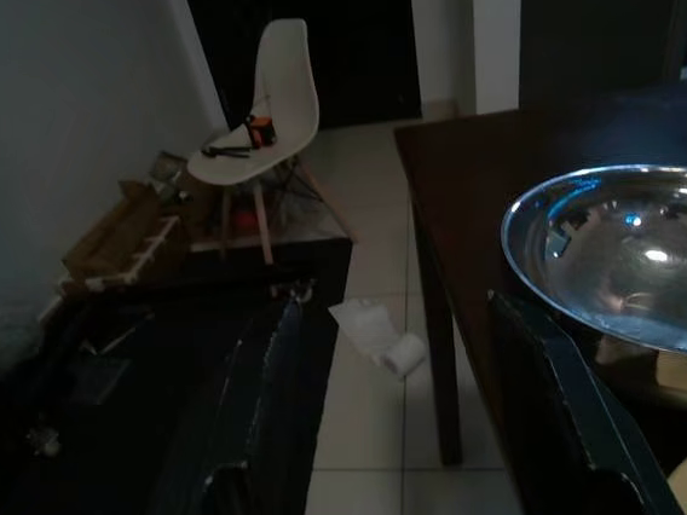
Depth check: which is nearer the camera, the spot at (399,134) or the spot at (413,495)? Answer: the spot at (399,134)
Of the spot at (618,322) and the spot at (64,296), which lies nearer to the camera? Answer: the spot at (618,322)
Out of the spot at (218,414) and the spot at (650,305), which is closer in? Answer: the spot at (218,414)
